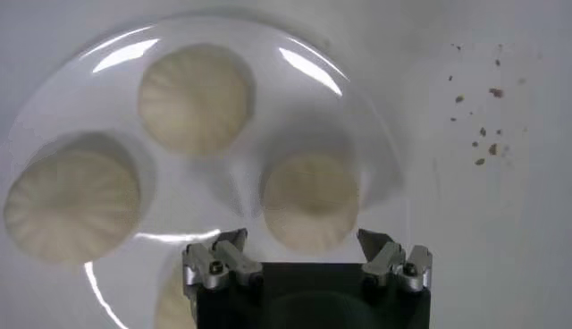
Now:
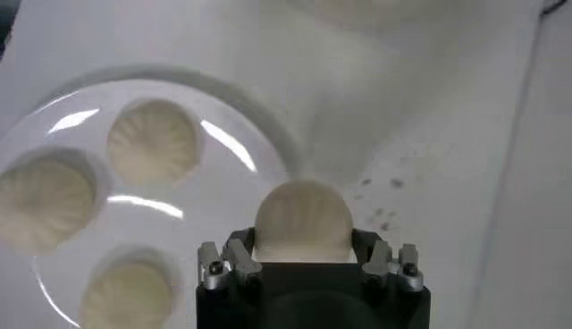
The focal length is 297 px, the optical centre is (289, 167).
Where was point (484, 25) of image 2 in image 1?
out of view
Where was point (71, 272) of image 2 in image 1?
[134, 283]
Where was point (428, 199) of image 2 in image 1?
[540, 104]
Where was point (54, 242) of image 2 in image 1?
[105, 248]
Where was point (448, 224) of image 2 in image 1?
out of view
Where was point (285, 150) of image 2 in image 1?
[353, 79]
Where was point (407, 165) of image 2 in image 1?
[505, 66]
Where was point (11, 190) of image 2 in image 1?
[36, 191]
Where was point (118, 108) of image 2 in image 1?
[140, 65]
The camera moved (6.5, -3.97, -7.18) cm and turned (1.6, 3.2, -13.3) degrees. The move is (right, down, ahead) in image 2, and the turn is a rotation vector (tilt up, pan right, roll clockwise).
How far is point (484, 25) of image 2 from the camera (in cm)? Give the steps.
Match in image 1: out of view, so can't triangulate
Depth by eye ≈ 40.6 cm
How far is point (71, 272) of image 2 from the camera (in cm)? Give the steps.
Match in image 1: (134, 283)
Lens distortion: small
With the camera's turn undone = (134, 283) rotated by (-1.6, -3.2, 13.3) degrees = (86, 254)
Parallax in y = 254 − 272 = -18 px
Pixels from centre = 254 − 167 = 87 px
Depth = (focal length × move down − pixels from centre × move ahead) ÷ parallax = (297 × (-3.97) − 87 × (-7.18)) ÷ (-18) = (-1179.09 − (-624.66)) ÷ (-18) = -554.43 ÷ (-18) = 30.8 cm
